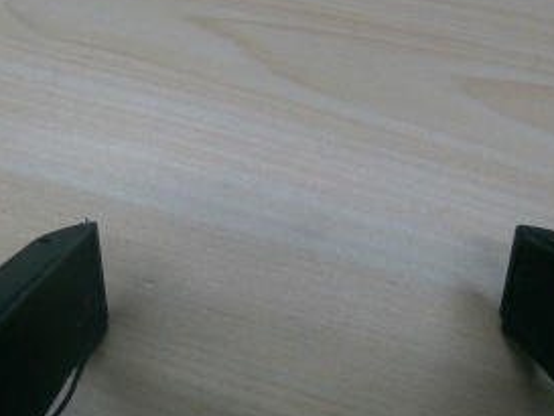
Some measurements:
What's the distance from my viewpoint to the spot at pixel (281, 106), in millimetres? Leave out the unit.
129
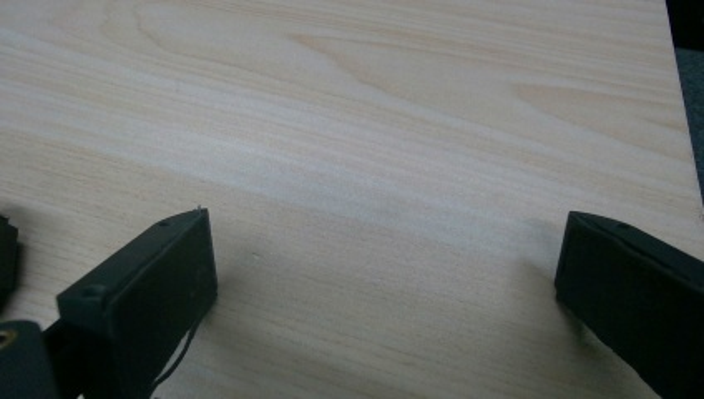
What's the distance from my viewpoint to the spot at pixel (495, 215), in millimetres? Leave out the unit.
108
